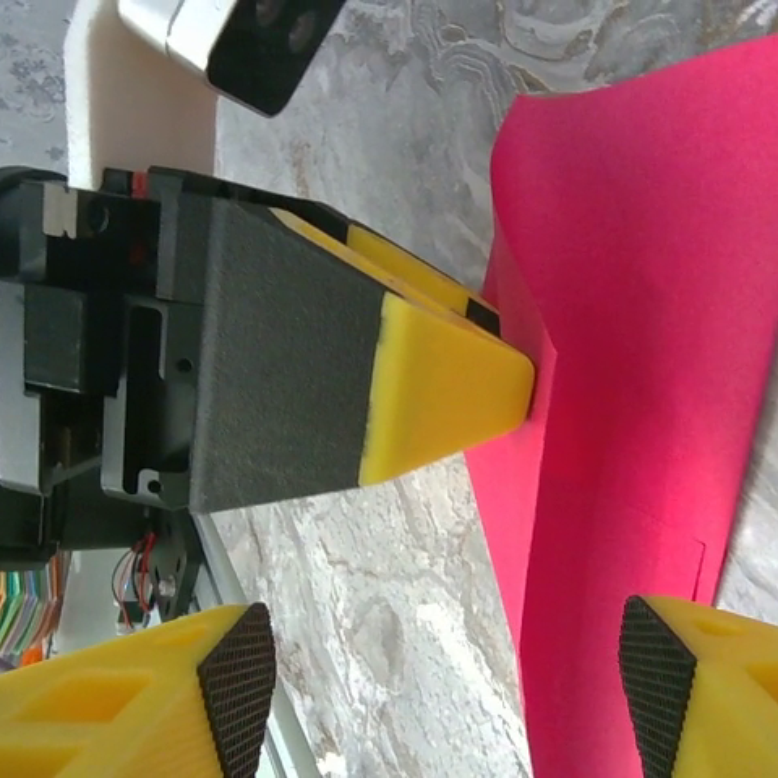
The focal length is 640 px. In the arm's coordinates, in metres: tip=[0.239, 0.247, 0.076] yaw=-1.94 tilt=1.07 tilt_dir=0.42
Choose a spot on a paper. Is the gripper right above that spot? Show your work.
Paper: pixel (652, 193)
Where the gripper would land: (687, 597)
Offset right in the picture ≈ 0.004 m
Offset up in the picture ≈ 0.089 m
Picture right, in the arm's axes = (cos(yaw), sin(yaw)) = (cos(-1.94), sin(-1.94)) = (-0.361, -0.933)
Picture up, in the arm's axes = (-sin(yaw), cos(yaw)) = (0.933, -0.361)
Move = offset right × picture right + offset up × picture up = 0.004 × (-0.361, -0.933) + 0.089 × (0.933, -0.361) = (0.082, -0.036) m
Goal = tip + move = (0.239, 0.247) + (0.082, -0.036) = (0.321, 0.211) m
Distance to move = √(0.082² + (-0.036)²) = 0.090 m
Lined up (within 0.02 m)? 0.090 ≥ 0.02, so no
